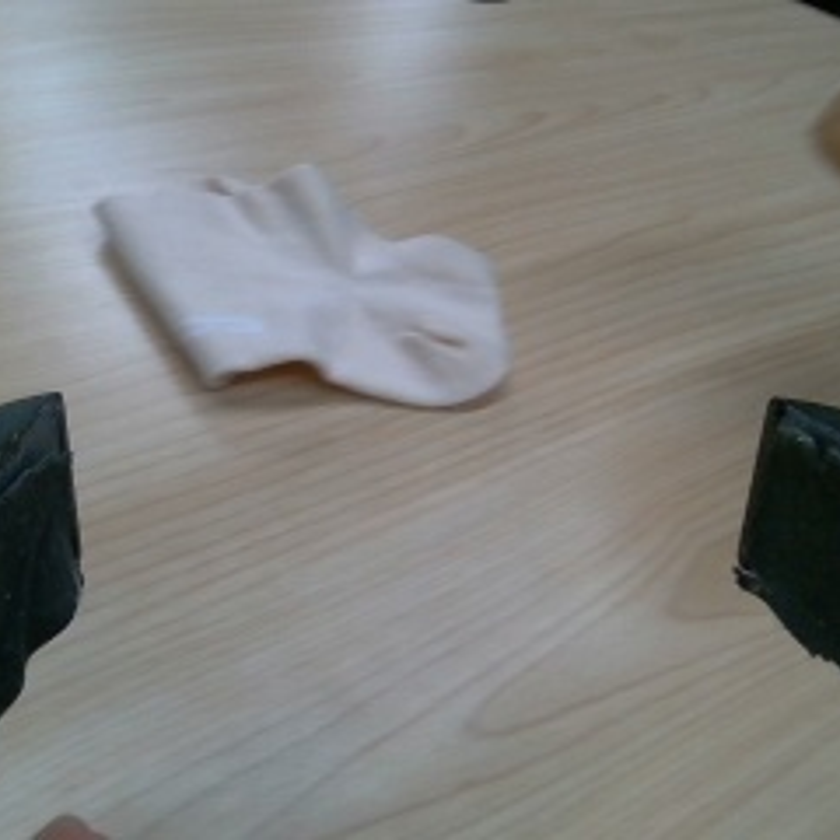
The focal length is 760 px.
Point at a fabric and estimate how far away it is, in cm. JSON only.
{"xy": [274, 285], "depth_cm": 22.3}
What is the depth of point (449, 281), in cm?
24.5
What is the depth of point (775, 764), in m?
0.15
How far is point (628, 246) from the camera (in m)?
0.29
